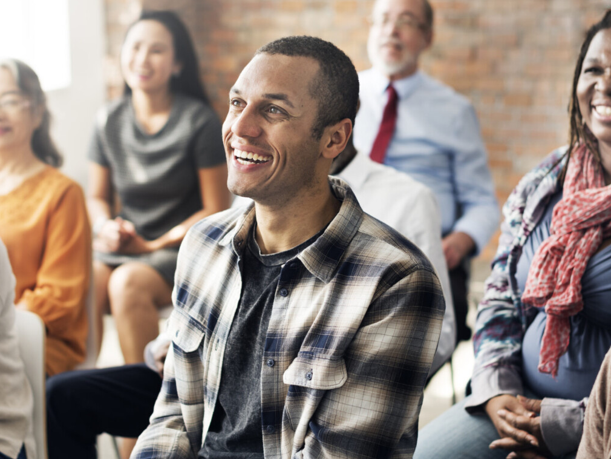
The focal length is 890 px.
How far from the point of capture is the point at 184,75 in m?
3.47

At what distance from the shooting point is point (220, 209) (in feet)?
11.0

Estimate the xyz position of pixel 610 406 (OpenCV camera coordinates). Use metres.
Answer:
(0.47, 0.27, 1.41)

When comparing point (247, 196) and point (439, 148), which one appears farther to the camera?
point (439, 148)

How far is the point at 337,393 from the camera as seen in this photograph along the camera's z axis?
1.40m

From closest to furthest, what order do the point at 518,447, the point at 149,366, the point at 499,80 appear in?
the point at 518,447
the point at 149,366
the point at 499,80

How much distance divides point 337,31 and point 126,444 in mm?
3068

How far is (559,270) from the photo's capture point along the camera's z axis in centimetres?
190

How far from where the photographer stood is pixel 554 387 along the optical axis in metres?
1.91

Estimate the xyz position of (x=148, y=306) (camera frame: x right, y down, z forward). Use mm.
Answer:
(-547, 267, 3071)

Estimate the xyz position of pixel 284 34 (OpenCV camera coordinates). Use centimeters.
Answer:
(-12, -113, 513)

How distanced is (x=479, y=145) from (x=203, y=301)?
79.6 inches

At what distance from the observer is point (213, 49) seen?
17.5ft

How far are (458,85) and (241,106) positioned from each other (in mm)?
3591

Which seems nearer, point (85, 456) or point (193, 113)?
point (85, 456)

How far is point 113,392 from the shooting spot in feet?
7.17

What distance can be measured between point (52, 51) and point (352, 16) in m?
1.69

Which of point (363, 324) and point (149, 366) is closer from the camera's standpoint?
point (363, 324)

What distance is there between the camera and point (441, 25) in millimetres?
4925

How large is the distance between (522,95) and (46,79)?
255cm

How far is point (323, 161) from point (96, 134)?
225 centimetres

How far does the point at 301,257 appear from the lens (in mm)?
1474

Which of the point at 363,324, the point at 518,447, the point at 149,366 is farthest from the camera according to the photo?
the point at 149,366
